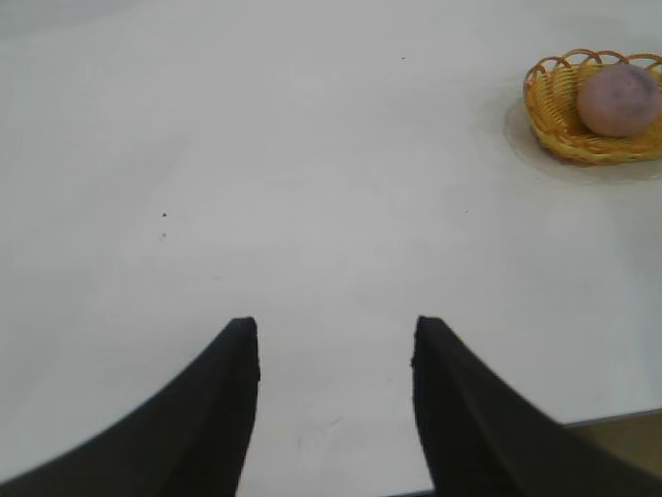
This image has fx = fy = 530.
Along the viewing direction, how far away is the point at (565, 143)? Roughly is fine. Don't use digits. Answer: Four hundred forty-one millimetres.
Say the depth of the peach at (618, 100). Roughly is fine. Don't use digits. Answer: Four hundred thirty-one millimetres.
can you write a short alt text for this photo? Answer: a gripper hovers over a mostly bare white table with a roundish pinkish item in a yellow woven basket near the corner.
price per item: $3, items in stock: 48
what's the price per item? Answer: the price is $3 per item.
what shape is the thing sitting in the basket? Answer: roundish, like a ball
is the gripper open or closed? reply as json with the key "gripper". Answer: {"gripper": "open"}
